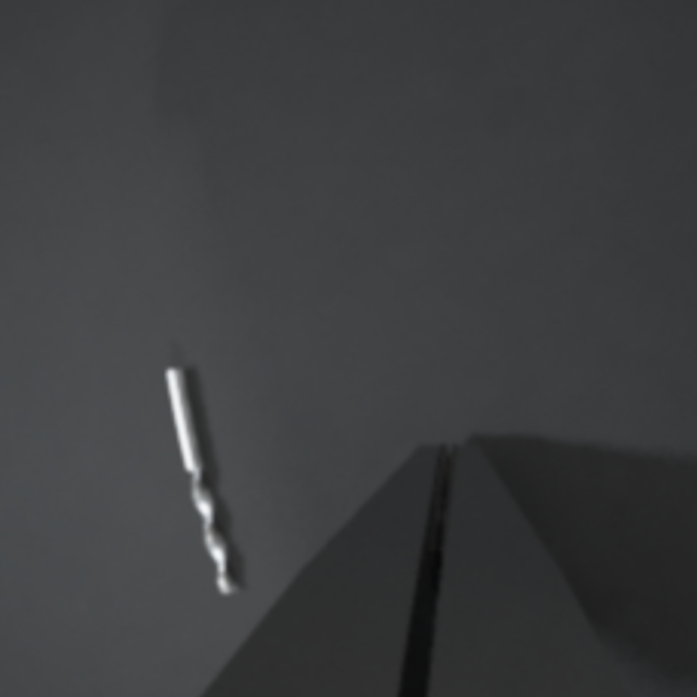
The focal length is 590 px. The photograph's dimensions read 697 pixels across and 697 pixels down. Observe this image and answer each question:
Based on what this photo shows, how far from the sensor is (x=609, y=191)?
0.117m

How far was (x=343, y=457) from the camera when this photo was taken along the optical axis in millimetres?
132

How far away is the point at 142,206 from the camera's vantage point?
0.157m

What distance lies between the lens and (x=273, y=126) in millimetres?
145

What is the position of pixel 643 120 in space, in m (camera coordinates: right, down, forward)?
(0.066, -0.054, 0.115)

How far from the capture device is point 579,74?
121 mm

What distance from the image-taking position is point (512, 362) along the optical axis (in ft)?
0.397

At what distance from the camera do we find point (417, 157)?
0.132 m

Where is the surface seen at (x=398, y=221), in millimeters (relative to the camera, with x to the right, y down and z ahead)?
(11, -29, 132)

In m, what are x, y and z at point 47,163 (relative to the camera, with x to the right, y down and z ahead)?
(-0.104, -0.059, 0.174)

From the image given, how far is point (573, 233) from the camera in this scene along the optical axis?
0.119 m

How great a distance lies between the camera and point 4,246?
0.177m
